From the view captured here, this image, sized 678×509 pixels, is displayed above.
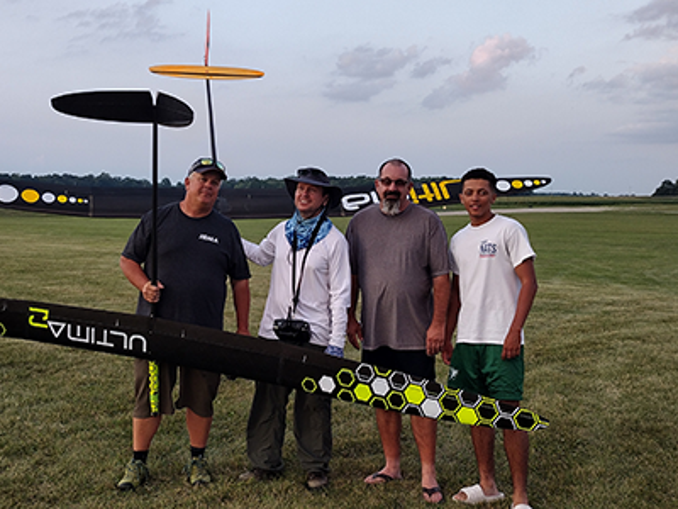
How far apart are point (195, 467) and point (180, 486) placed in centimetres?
14

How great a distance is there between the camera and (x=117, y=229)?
2959 centimetres

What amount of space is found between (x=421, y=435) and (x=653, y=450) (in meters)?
1.80

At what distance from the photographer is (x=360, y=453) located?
171 inches

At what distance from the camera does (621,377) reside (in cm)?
618

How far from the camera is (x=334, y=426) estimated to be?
4.83 meters

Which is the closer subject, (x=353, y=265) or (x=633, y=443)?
(x=353, y=265)

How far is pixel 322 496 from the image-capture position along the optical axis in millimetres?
3651

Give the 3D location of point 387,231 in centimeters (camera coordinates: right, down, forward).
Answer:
(27, -13, 371)

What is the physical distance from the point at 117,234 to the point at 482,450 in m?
24.6

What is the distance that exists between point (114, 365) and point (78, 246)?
14559 mm

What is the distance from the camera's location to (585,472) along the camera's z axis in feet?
13.4

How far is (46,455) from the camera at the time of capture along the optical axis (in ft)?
13.3

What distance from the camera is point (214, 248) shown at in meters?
3.68

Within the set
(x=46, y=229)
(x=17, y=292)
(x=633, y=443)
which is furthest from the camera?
(x=46, y=229)

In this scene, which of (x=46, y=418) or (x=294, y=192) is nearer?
(x=294, y=192)

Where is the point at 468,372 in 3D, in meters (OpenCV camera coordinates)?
(0.71, 0.64, 3.59)

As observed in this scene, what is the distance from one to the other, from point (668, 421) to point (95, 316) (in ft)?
13.8

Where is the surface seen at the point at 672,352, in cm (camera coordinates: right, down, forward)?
(362, 106, 721)

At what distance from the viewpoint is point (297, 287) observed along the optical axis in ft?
12.0

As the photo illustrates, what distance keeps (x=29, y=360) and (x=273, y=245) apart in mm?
3603

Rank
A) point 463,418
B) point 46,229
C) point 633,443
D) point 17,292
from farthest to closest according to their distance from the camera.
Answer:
1. point 46,229
2. point 17,292
3. point 633,443
4. point 463,418

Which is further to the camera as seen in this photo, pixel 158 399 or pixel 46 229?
pixel 46 229
